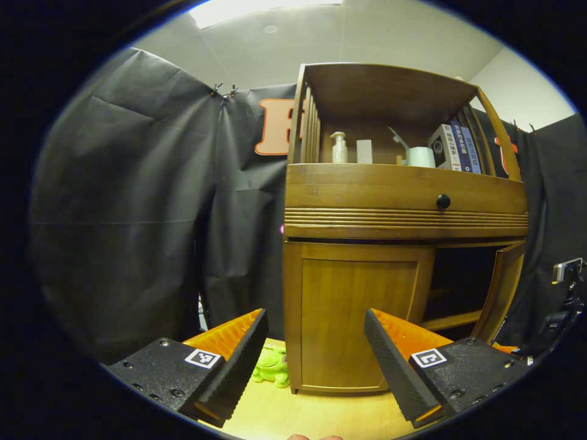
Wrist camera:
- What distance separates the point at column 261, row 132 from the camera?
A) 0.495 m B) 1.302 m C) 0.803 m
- C
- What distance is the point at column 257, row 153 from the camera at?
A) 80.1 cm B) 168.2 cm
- A
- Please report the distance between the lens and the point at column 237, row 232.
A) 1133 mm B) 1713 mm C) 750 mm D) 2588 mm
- C
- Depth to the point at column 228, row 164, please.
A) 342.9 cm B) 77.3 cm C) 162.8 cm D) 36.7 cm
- B
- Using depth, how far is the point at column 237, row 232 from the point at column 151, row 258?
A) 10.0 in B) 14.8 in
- B
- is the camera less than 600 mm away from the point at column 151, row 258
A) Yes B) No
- A
